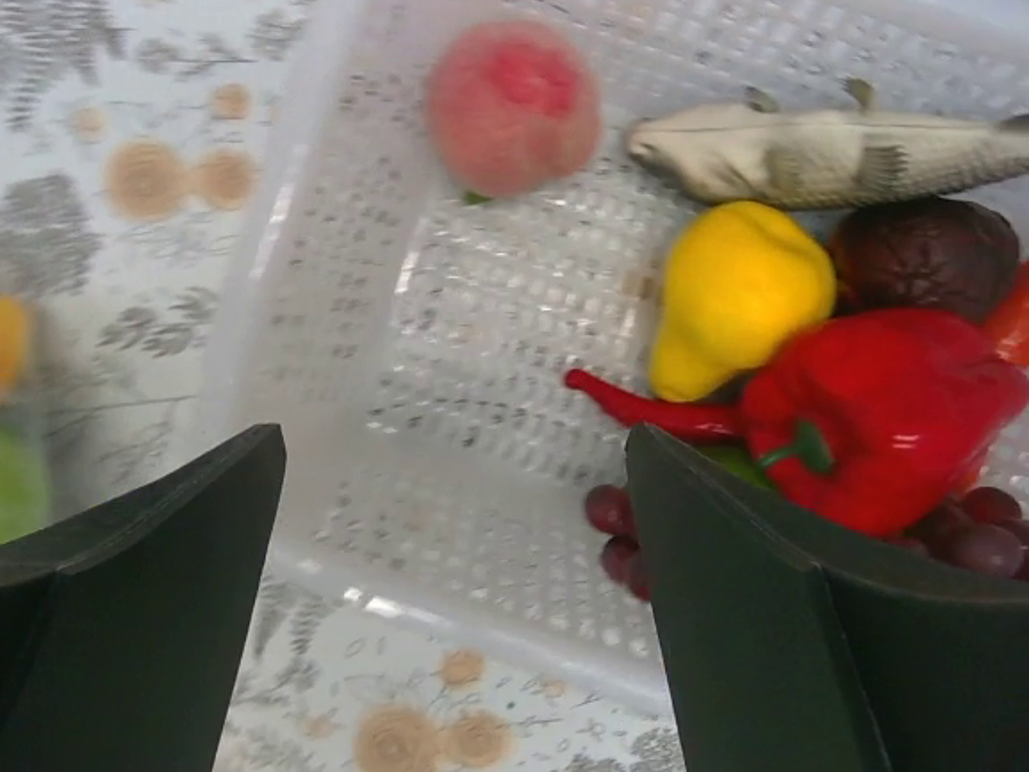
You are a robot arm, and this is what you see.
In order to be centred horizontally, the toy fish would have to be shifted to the left.
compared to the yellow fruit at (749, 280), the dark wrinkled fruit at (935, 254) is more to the right in this shot.
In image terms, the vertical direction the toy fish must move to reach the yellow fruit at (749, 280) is down.
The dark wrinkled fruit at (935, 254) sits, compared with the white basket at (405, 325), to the right in the photo.
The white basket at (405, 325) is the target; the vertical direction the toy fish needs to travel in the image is down.
